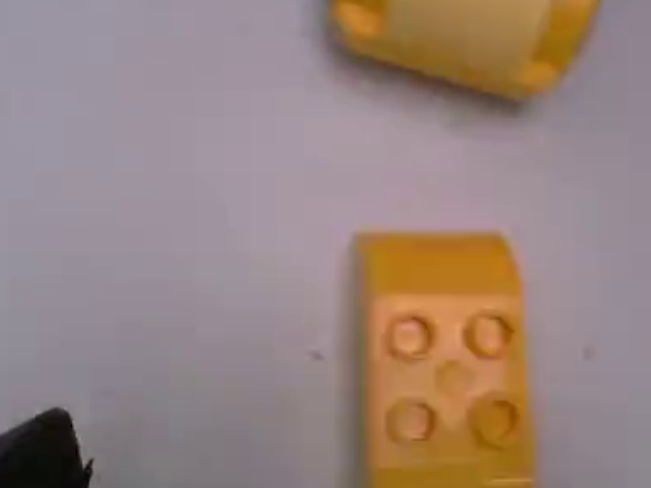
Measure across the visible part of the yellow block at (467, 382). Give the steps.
Physical size: about 3.3 cm
Opposite edges: (360, 385), (527, 381)
Size in the image = sqrt((527 - 360)^2 + (385 - 381)^2) = 167 px
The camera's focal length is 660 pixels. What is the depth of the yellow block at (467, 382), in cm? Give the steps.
Distance = focal length * physical size / size in the image = 660 * 3.3 / 167 = 13.0 cm
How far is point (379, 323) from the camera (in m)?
0.13
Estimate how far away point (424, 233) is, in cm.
15.0
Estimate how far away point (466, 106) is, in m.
0.17
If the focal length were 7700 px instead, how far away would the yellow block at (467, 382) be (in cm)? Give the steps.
Distance = focal length * physical size / size in the image = 7700 * 3.3 / 167 = 152.2 cm
